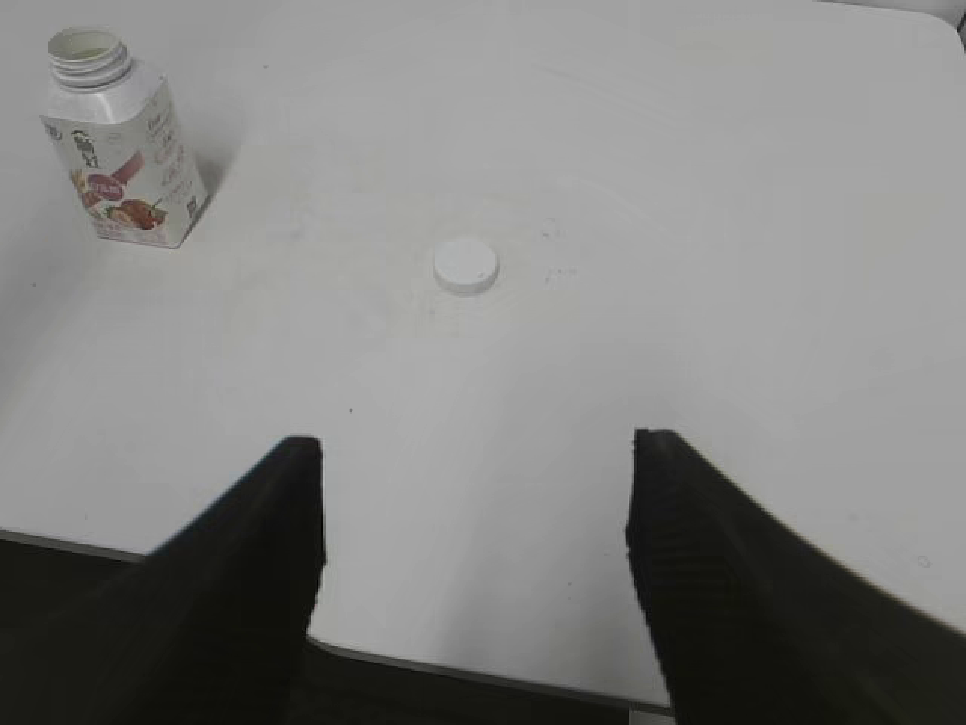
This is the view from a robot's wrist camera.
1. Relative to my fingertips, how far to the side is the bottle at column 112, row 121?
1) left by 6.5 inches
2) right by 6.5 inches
1
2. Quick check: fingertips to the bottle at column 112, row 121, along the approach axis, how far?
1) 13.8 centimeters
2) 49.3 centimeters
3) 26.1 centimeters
3
